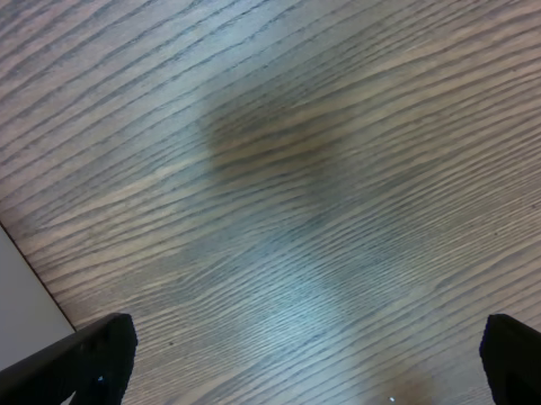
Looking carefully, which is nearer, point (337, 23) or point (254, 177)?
point (337, 23)

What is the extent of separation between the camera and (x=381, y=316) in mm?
277

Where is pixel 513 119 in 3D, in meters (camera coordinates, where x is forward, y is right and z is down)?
(0.230, 0.163, -0.056)

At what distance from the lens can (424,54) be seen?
217mm

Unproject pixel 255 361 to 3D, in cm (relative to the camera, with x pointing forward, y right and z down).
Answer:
(28.7, -1.1, 12.4)

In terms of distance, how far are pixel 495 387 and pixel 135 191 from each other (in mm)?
217

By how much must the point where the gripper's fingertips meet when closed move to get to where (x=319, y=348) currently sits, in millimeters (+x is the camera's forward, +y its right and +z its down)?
(190, 31, 80)

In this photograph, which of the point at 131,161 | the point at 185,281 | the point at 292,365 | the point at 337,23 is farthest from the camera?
the point at 292,365

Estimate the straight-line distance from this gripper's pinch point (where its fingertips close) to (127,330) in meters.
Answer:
0.046

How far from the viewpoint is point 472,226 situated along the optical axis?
0.834ft

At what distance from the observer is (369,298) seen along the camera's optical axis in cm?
27.1

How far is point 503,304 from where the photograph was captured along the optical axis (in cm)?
27.6

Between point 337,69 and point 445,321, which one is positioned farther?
point 445,321

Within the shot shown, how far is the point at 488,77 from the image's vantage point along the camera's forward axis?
22.1cm

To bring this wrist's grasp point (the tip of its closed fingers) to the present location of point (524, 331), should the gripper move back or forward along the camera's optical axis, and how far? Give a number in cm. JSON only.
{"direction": "back", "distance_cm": 2.1}

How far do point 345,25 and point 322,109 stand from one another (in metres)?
0.050

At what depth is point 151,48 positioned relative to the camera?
21.4 cm

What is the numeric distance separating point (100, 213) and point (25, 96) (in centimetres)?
7.9

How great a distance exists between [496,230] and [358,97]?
144 mm

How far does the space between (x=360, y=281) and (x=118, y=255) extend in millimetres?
170

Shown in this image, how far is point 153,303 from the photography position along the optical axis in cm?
26.7

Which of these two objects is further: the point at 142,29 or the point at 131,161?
the point at 131,161

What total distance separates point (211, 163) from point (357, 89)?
10.3 cm

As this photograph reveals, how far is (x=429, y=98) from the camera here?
0.225 meters

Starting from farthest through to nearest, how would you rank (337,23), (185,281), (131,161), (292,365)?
(292,365), (185,281), (131,161), (337,23)

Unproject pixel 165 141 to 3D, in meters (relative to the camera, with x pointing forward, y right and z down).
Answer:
(0.231, -0.064, -0.038)

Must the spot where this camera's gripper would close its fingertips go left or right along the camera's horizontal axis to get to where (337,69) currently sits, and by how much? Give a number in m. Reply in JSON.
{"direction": "right", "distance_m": 0.033}
